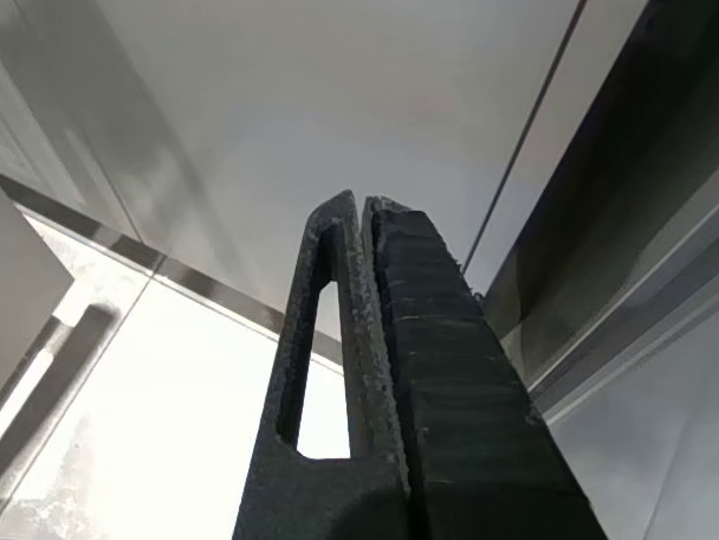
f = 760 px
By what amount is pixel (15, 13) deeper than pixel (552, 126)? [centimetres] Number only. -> 11.9
